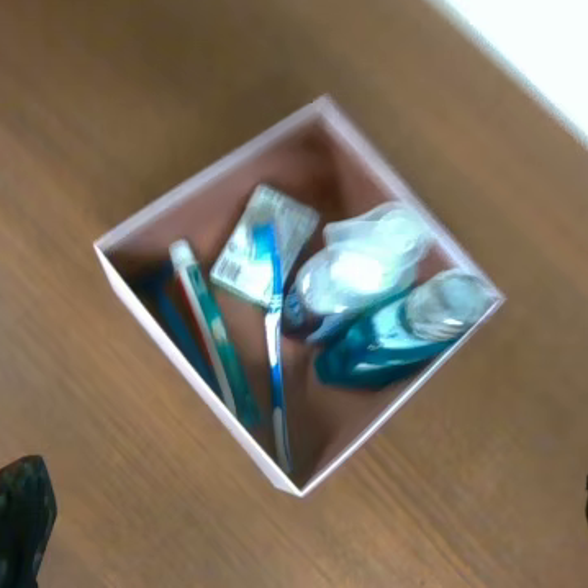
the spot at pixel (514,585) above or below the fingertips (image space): below
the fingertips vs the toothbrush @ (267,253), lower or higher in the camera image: lower
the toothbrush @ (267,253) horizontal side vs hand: left
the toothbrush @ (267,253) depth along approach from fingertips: 29.8 centimetres
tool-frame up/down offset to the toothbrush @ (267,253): down by 6.7 centimetres
